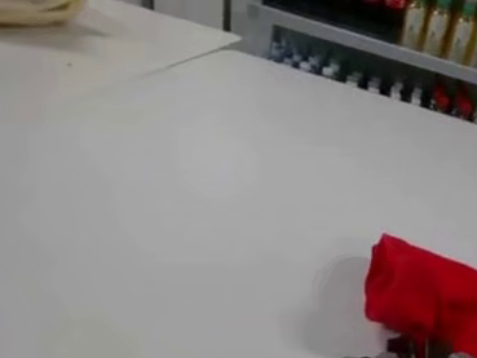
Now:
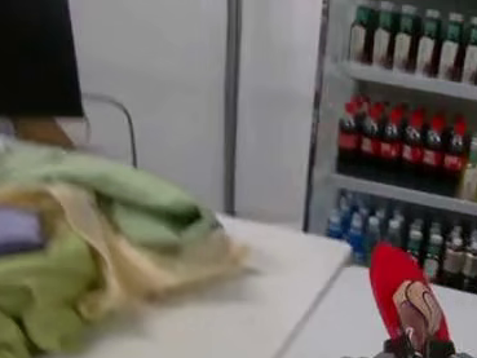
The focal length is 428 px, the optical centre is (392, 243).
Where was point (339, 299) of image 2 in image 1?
[204, 70]
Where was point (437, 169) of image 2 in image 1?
[377, 6]
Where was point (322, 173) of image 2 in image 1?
[245, 1]
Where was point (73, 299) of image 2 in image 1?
out of view
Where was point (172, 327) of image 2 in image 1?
out of view
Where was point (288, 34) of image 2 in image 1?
out of view
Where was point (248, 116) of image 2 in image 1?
out of view
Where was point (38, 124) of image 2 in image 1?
out of view
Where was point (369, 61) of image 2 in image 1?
out of view
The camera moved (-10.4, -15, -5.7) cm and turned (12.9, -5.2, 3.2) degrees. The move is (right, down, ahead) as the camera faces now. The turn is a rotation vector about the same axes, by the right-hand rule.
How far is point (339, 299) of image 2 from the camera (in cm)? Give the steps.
In image 1: (204, 70)
Lens distortion: small
Without the rotation = (204, 70) rotated by (-12.9, 5.2, -3.2) degrees = (252, 187)
Shift in y = 187 - 299 = -112 px
Pixels from centre = 187 - 243 = -56 px
Depth = (focal length * move down - pixels from centre * move ahead) / shift = (428 * (-15) - (-56) * (-5.7)) / (-112) = (-6420 - 319.2) / (-112) = -6739.2 / (-112) = 60.2 cm
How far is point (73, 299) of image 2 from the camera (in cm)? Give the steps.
In image 1: out of view, so can't triangulate
Depth by eye ≈ 41.9 cm
